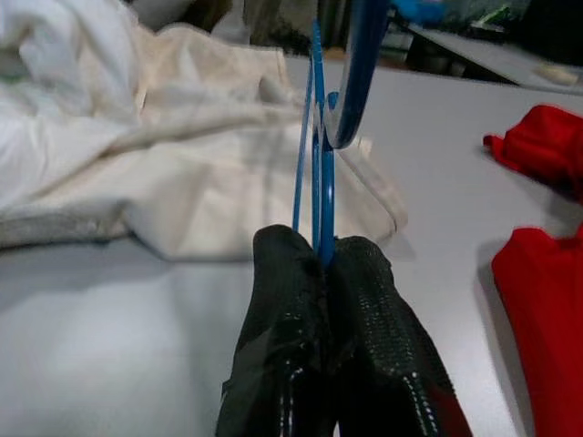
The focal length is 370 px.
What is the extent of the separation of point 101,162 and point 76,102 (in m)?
0.058

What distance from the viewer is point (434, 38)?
3.814ft

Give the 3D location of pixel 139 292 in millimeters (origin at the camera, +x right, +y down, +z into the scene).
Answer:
(-87, 43, 207)

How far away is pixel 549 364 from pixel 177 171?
0.786 ft

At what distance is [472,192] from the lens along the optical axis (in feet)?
1.176

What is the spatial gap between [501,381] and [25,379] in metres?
0.229

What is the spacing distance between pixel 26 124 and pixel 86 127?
0.121 feet

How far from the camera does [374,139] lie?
1.406 ft

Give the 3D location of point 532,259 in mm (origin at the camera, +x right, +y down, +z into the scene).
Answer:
(152, 28, 235)

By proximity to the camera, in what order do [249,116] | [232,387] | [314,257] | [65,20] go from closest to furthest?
[232,387] < [314,257] < [65,20] < [249,116]

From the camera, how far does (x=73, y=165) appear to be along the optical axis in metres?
0.228

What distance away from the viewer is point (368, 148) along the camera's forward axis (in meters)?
0.339

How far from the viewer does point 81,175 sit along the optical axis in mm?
231

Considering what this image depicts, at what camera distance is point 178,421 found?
0.512 feet

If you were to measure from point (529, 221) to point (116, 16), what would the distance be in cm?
39.3

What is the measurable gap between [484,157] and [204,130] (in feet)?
1.070

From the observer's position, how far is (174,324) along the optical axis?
0.635ft

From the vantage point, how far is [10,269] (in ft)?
0.679

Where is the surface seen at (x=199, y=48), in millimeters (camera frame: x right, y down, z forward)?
(-120, -215, 470)

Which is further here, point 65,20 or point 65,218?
point 65,20

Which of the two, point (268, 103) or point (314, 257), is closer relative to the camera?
point (314, 257)

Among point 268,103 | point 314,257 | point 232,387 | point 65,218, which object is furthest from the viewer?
point 268,103

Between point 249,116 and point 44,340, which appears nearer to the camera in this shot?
point 44,340
